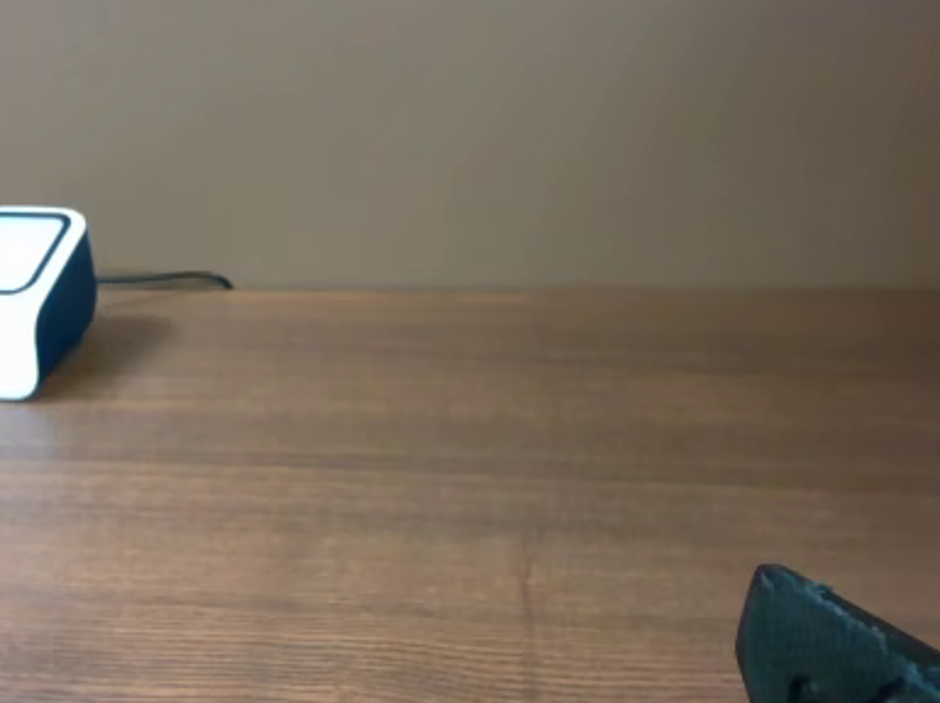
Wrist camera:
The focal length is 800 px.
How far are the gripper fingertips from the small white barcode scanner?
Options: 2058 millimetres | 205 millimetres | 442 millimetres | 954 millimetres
442 millimetres
